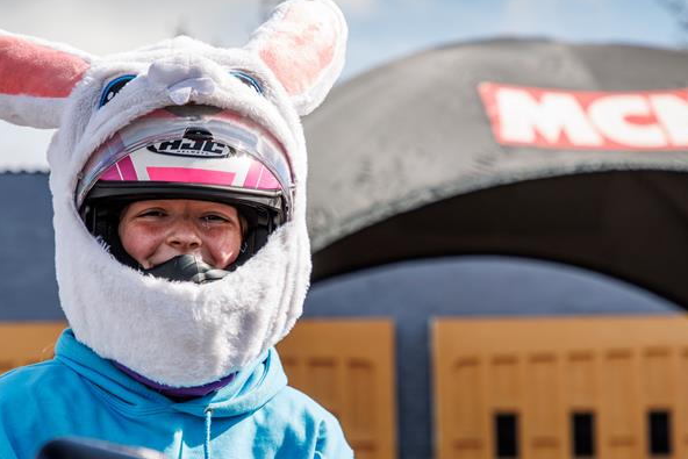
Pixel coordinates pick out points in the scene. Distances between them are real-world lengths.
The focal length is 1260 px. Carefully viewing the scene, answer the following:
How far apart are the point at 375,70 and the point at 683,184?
5.22 feet

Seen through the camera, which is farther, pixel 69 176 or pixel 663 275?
pixel 663 275

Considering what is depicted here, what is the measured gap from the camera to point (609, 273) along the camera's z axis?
6.12m

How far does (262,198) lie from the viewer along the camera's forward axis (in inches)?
65.2

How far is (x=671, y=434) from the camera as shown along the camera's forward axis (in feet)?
31.0

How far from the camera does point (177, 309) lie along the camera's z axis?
1543 mm

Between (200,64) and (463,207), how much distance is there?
14.4 feet

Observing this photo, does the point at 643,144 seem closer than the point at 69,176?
No

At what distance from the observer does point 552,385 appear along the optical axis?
943 centimetres

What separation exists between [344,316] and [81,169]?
25.6ft

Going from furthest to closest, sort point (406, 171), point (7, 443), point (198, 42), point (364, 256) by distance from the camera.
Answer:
1. point (364, 256)
2. point (406, 171)
3. point (198, 42)
4. point (7, 443)

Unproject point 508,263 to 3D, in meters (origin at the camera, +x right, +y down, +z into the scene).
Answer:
(1.25, 0.26, 9.69)

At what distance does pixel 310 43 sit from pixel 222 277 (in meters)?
0.57

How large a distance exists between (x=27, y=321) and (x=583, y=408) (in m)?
4.09

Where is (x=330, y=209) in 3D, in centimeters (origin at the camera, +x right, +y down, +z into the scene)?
(-4, -6, 404)

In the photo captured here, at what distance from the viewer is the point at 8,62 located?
6.20 ft

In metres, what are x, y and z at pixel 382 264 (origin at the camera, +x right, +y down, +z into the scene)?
(0.19, 0.17, 6.11)

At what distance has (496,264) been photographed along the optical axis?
31.7 feet

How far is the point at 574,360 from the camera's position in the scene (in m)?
9.44

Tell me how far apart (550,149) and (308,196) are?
0.88 metres

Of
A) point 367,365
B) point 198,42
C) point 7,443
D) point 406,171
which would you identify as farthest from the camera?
point 367,365

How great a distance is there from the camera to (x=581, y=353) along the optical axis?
9.45m

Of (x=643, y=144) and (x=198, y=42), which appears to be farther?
(x=643, y=144)
